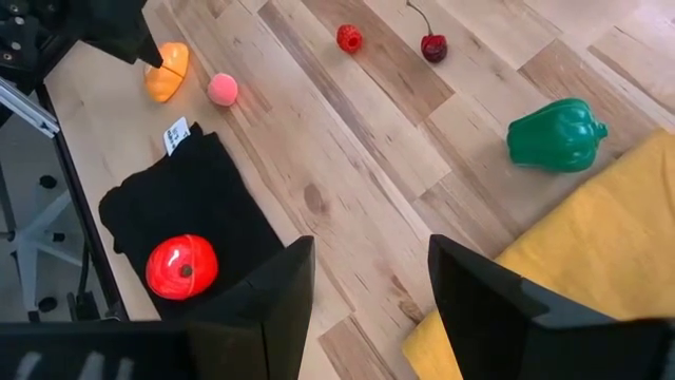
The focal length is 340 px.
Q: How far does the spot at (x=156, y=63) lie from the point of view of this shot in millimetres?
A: 361
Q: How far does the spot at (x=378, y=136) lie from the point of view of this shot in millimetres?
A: 303
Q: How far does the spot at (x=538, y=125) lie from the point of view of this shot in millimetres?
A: 225
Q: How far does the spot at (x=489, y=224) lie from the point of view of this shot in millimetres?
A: 259
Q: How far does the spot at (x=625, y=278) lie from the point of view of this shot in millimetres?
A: 218
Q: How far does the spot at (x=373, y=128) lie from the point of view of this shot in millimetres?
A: 306
